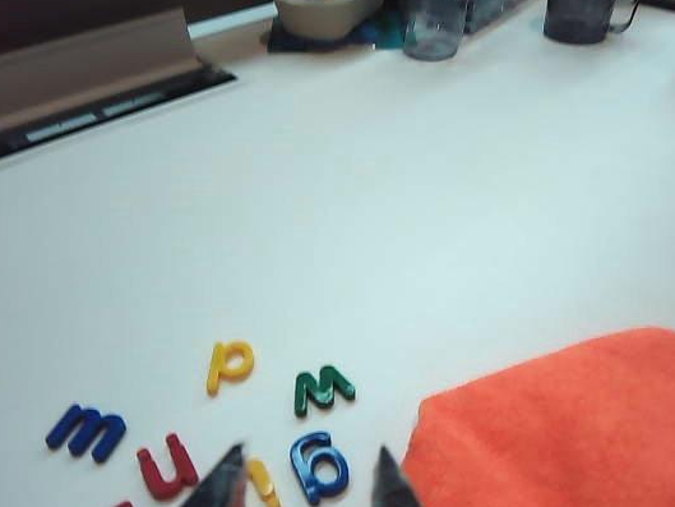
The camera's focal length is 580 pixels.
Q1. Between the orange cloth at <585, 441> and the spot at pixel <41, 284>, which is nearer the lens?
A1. The orange cloth at <585, 441>.

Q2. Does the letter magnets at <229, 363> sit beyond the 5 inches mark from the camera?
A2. Yep.

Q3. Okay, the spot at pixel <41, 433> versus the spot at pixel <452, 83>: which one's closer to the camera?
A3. The spot at pixel <41, 433>.

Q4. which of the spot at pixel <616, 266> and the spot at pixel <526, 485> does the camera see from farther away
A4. The spot at pixel <616, 266>.

